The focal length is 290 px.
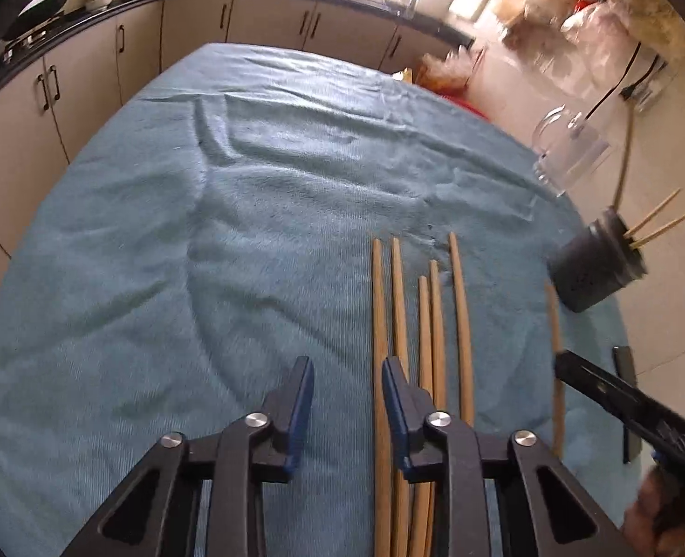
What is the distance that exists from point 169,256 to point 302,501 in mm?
141

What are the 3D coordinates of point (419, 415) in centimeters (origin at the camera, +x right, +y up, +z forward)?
(2.4, -4.3, 8.0)

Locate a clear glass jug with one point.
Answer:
(569, 152)

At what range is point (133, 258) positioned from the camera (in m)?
0.13

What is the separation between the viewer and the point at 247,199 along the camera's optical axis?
17.1cm

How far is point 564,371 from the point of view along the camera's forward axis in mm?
128

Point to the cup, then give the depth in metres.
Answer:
[592,268], 0.198 metres

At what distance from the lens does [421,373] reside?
0.484 ft

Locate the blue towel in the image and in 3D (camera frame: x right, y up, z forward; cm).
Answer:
(210, 223), at (-7.7, 3.3, 15.4)

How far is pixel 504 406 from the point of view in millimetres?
155

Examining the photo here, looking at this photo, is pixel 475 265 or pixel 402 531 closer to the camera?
pixel 402 531

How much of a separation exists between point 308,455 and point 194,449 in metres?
0.06

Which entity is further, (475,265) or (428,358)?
(475,265)

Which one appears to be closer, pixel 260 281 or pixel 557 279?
pixel 260 281

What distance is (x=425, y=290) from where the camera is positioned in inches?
6.91

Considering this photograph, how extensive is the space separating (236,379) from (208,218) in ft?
0.31

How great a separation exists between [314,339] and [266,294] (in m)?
0.03

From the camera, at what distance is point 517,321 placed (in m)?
0.20

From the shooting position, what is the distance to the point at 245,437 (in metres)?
0.07

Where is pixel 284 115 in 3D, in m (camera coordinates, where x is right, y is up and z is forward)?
(-0.054, 0.151, 0.231)
